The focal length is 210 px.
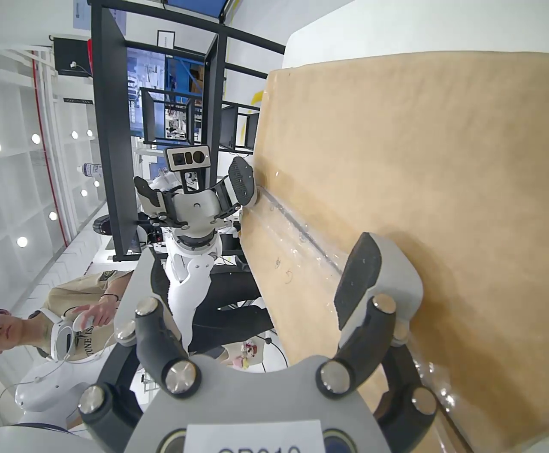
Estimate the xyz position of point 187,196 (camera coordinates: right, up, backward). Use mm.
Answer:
(-107, 39, -273)

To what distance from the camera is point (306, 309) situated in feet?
0.560

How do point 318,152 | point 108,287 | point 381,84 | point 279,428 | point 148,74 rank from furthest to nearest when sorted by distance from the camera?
point 148,74
point 108,287
point 318,152
point 381,84
point 279,428

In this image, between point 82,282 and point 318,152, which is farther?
point 82,282

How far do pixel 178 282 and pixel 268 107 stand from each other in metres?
0.352

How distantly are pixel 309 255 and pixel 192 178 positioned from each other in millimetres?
257

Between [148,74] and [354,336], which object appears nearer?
[354,336]

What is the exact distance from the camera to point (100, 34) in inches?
18.38

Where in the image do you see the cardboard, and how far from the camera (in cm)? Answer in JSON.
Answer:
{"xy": [407, 150], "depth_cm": 9.1}

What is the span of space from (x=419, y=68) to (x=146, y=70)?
125.12 inches

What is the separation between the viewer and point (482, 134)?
2.57 inches

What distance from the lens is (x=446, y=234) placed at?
0.079 meters

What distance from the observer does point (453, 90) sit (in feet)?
0.235

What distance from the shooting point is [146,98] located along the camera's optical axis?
48.14 inches

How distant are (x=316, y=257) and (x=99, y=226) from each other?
1.771m

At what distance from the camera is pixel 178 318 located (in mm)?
461

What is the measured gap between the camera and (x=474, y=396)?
69mm

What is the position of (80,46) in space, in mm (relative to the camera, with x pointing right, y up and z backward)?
(-2210, 2143, -2165)
